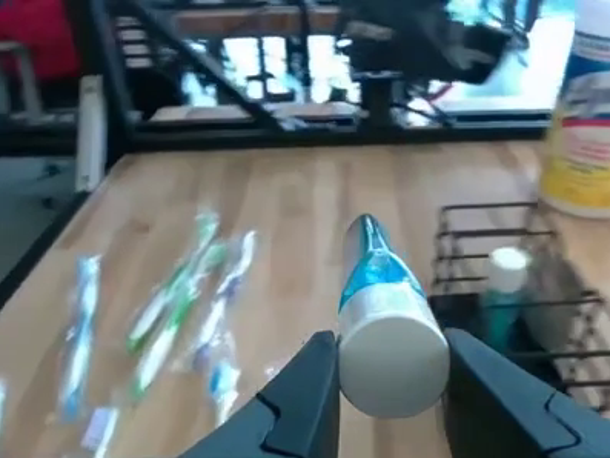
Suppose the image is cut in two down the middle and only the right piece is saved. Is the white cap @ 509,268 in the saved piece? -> yes
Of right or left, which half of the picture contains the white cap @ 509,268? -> right
